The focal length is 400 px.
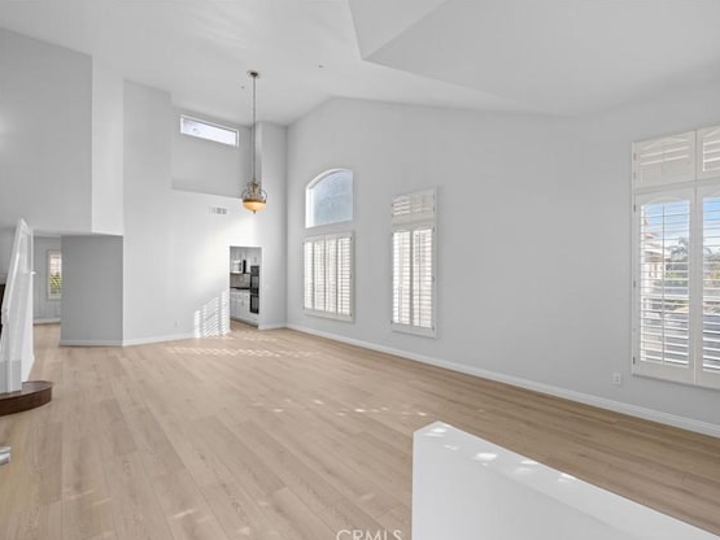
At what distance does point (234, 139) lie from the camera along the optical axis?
9.59m

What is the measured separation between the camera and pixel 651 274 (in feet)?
12.4

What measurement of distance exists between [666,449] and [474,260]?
2.88 meters

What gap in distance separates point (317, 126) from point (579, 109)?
567cm

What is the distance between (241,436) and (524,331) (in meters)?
3.37

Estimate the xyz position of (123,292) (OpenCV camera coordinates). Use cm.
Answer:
(-428, 41, 744)

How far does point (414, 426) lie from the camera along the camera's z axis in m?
3.68

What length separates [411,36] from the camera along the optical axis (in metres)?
3.24

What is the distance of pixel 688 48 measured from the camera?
2.91 metres

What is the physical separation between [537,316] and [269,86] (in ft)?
20.4

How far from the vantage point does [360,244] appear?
7400mm

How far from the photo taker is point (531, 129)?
15.5 feet

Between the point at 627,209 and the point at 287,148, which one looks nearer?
the point at 627,209

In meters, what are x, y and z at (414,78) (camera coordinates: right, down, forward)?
(0.63, -2.20, 4.63)

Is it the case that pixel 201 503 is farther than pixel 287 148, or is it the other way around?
pixel 287 148

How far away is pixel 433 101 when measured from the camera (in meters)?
5.30

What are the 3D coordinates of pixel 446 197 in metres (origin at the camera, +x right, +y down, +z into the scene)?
(1.25, -1.03, 5.75)

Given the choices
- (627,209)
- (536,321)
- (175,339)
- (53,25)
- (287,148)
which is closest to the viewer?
(627,209)

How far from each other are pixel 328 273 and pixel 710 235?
6.00 meters

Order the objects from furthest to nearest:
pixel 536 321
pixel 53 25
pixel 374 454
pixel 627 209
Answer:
pixel 53 25
pixel 536 321
pixel 627 209
pixel 374 454

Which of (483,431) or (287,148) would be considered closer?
(483,431)

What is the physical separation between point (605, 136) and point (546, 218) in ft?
3.28

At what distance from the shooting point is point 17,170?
6059 millimetres
